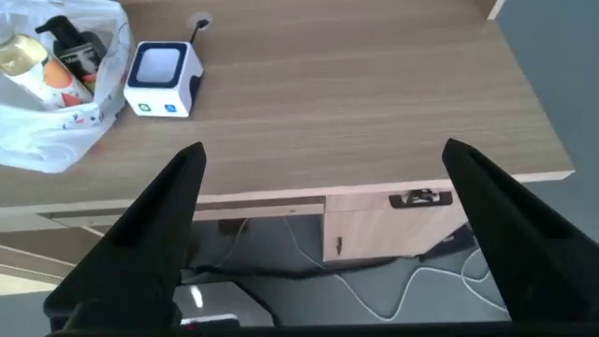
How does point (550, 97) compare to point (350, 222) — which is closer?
point (350, 222)

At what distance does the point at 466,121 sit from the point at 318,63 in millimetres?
260

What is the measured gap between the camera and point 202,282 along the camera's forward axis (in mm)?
1036

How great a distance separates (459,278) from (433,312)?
148mm

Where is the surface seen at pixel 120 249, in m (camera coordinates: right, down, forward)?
(-0.043, 0.020, 0.074)

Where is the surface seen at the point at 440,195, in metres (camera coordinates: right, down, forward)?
(0.222, 0.046, 0.480)

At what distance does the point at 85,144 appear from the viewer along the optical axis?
466 mm

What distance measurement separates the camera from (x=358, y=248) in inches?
33.50

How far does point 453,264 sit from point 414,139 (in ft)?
2.67

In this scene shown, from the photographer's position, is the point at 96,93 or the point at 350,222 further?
the point at 350,222

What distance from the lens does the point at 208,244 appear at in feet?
3.53

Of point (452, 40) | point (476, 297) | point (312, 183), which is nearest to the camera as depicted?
point (312, 183)

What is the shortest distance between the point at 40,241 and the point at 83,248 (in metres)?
0.14

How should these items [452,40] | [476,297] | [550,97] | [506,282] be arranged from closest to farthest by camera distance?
[506,282] < [452,40] < [476,297] < [550,97]

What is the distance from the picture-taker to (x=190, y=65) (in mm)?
493

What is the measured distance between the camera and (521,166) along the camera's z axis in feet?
1.40

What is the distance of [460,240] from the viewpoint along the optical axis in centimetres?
112.0

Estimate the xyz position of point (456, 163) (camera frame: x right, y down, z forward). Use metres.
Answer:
(0.057, -0.001, 0.111)

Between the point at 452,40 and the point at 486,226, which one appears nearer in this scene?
the point at 486,226

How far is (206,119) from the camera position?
493 mm

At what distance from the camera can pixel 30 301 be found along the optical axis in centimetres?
101.9

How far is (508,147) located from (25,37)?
2.288ft

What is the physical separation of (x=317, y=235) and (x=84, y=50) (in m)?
0.85
